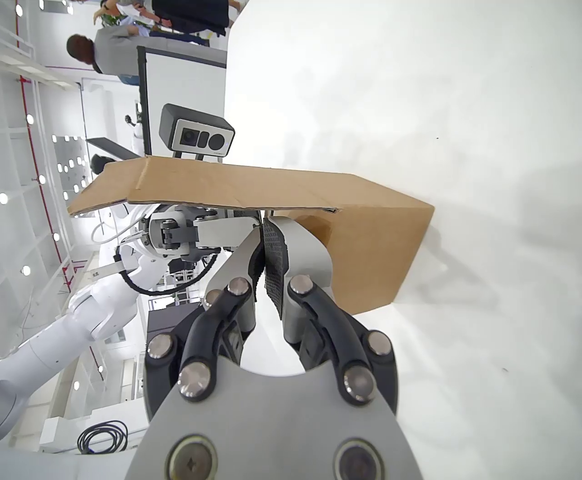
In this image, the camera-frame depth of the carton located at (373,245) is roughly 12.9 centimetres.
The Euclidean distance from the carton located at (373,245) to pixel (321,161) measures 14.0 centimetres.
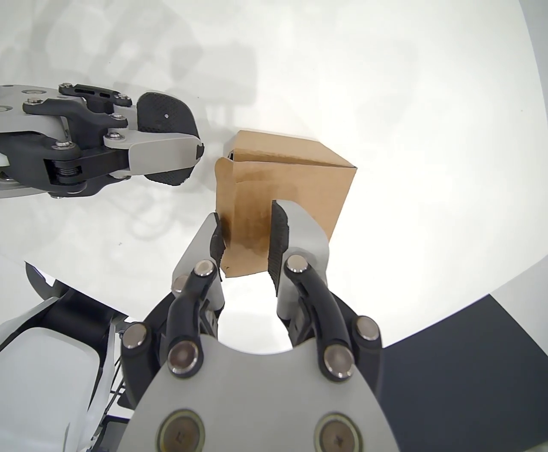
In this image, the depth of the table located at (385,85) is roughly 17.5 centimetres.
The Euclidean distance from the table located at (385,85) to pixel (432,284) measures 31.4 centimetres.
